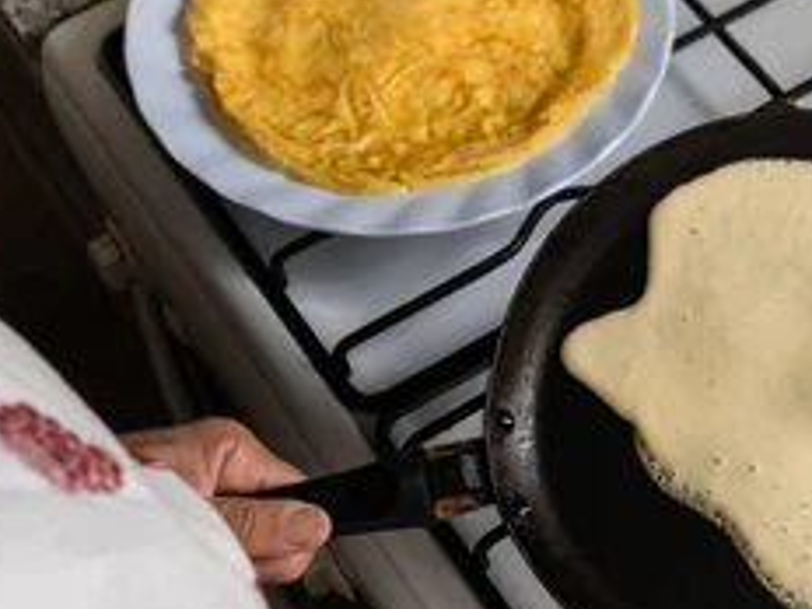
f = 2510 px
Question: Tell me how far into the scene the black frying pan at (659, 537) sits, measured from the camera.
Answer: The camera is 37.8 in from the black frying pan at (659, 537).

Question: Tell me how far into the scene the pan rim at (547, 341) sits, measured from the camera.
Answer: The camera is 39.0 in from the pan rim at (547, 341).

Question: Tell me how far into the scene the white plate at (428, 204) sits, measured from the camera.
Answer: The camera is 39.5 in from the white plate at (428, 204).

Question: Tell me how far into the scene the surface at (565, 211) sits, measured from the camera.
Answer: The camera is 41.0 in from the surface at (565, 211).

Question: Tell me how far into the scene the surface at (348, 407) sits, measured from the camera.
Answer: The camera is 38.9 in from the surface at (348, 407).

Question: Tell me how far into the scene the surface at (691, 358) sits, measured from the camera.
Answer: The camera is 39.0 in from the surface at (691, 358).

